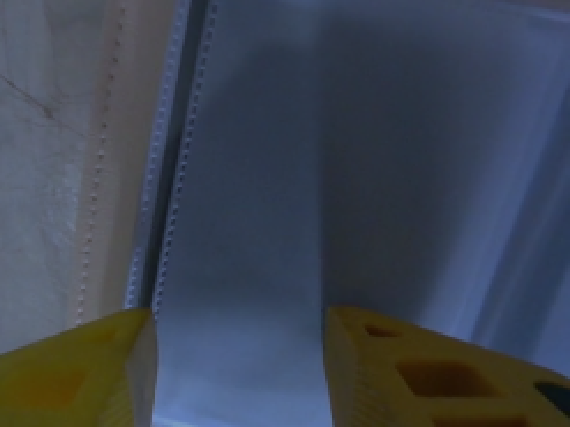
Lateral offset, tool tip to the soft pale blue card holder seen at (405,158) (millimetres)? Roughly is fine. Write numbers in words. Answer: Right thirty millimetres.
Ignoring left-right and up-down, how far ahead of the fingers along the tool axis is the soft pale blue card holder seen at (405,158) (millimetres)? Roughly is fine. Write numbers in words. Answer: Thirteen millimetres.
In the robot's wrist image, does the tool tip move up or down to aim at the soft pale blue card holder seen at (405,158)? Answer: Up.
